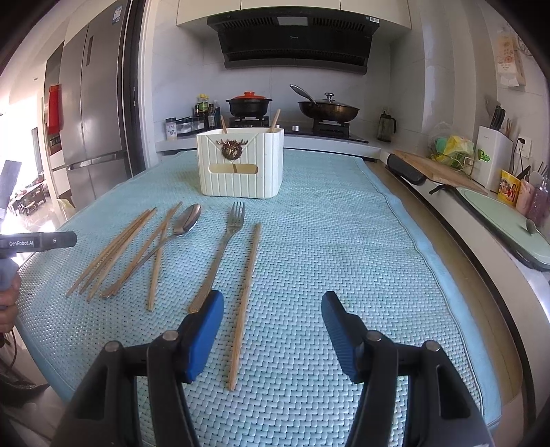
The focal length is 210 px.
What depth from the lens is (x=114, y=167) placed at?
0.886 meters

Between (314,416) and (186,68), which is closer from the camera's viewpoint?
(314,416)

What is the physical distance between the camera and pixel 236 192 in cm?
39.5

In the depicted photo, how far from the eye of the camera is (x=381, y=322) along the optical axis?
0.171m

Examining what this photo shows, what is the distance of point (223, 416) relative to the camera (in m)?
0.103

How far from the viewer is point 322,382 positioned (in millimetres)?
128

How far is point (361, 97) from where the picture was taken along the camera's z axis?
1041 millimetres

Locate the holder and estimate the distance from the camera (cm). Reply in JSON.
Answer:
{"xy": [241, 165], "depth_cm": 36.5}

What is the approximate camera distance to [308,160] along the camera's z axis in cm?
67.1

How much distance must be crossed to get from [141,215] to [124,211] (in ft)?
0.210

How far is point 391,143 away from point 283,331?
1.260 meters

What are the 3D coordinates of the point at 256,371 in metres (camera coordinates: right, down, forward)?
(-0.012, 0.101, 0.137)

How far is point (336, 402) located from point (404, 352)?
0.087 meters

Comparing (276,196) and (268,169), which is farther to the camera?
(276,196)

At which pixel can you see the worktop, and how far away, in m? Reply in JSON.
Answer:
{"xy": [344, 224], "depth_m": 0.327}

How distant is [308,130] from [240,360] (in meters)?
1.097

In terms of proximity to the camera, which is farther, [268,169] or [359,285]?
[268,169]

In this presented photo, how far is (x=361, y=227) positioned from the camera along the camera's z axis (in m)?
0.316

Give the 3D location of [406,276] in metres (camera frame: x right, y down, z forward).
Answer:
(0.166, 0.047, 0.220)
